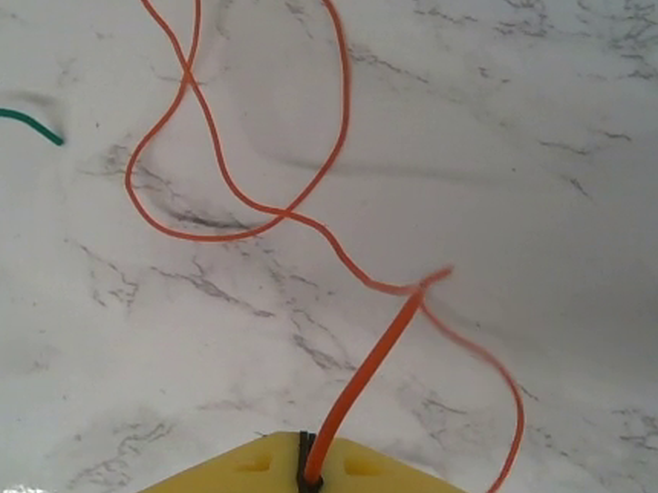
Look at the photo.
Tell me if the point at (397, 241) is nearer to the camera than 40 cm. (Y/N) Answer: Y
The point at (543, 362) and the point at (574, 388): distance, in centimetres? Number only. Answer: 1.2
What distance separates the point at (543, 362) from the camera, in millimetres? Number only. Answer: 200
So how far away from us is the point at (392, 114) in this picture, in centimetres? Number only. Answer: 21.3
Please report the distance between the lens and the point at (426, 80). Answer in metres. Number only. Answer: 0.213
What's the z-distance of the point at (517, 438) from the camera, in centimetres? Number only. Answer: 19.8
